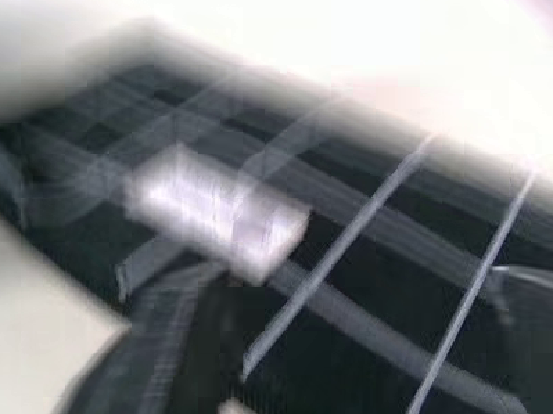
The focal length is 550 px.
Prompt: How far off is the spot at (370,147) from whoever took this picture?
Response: Depth: 24.0cm.

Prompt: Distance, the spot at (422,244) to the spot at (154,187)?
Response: About 10.8cm apart.

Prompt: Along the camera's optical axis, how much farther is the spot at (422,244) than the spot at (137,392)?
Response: Around 13.7cm deeper.

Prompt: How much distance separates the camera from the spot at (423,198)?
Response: That's 21.8cm.

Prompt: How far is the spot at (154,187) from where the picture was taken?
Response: Around 22.6cm.

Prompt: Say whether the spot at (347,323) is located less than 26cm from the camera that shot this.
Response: Yes.

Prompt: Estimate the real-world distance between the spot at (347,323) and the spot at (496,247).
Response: Approximately 6.7cm.

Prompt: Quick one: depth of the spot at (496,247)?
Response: Around 20.1cm.

